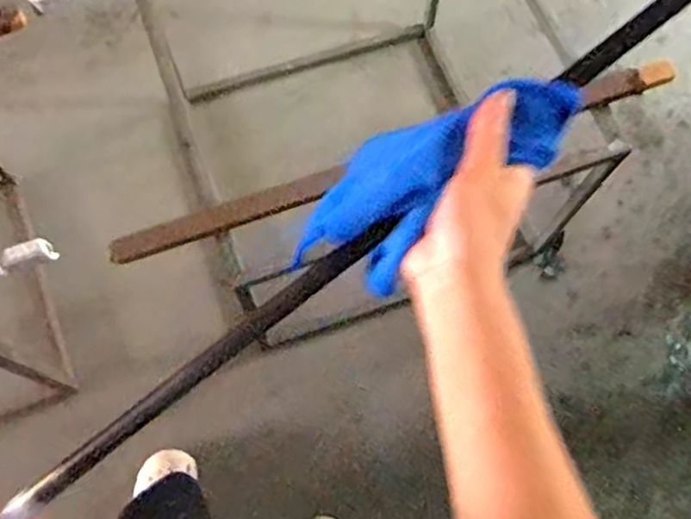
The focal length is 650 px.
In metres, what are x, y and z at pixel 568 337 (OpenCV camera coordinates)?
(0.495, 0.173, 1.448)

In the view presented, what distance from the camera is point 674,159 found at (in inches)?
58.33

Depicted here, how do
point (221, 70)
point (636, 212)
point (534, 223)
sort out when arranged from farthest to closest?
point (221, 70) > point (636, 212) > point (534, 223)

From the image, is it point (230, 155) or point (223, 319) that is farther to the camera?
point (230, 155)

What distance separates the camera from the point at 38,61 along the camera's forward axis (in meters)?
1.542

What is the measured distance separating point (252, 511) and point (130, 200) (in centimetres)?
72.4

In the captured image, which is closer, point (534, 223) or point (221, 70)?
point (534, 223)

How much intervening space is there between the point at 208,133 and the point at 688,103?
113.8cm

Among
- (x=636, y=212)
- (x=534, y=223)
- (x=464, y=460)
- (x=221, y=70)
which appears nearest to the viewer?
(x=464, y=460)

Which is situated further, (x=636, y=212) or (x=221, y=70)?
(x=221, y=70)

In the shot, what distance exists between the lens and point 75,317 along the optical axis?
1.360 m

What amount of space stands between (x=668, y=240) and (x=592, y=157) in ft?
1.619

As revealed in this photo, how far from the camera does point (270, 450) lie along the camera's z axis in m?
1.410

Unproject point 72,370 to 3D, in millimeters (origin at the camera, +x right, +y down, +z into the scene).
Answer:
(-561, 228, 1339)

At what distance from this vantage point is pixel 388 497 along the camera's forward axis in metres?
1.283

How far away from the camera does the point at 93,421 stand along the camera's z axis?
132.7cm

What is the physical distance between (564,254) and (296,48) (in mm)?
840

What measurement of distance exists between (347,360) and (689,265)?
2.547 feet

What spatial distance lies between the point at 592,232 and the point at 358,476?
0.755 m

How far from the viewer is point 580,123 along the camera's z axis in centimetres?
106.3

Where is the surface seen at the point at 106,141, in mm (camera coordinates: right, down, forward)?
(-542, -266, 1474)

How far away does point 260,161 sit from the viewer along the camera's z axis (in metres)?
1.601

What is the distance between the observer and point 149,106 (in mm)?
1508
